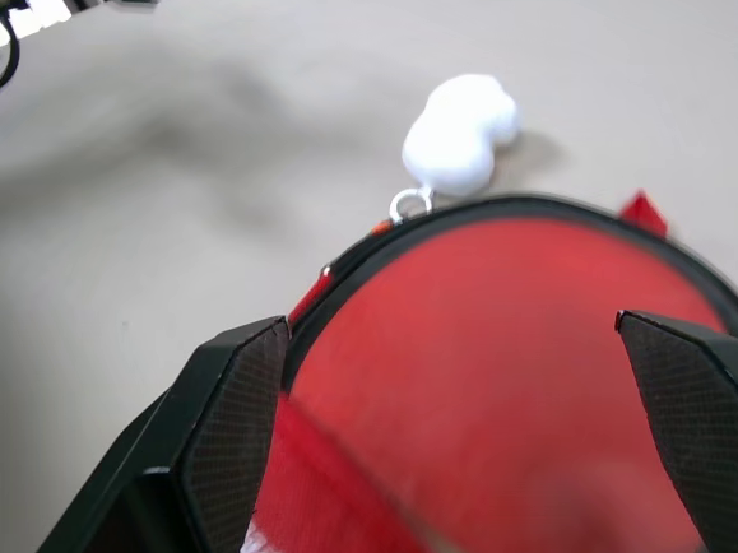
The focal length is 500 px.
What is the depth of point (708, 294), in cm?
18.7
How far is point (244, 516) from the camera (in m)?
0.076
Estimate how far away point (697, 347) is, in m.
0.076
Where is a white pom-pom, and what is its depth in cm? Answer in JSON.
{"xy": [468, 117], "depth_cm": 24.5}
